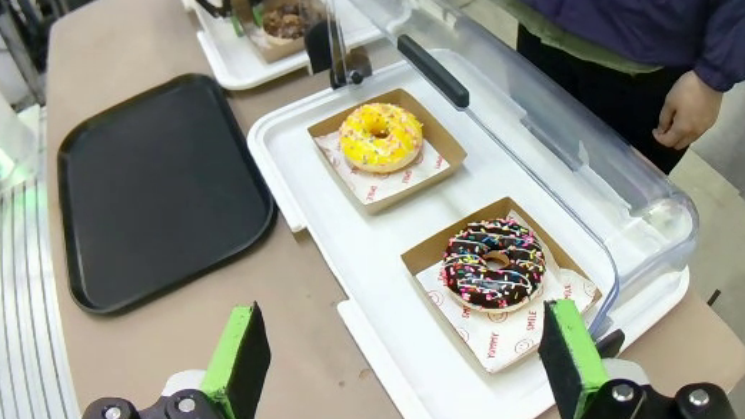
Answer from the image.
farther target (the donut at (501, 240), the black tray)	The black tray.
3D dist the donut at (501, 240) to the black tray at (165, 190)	40.4 cm.
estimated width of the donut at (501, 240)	9.3 cm.
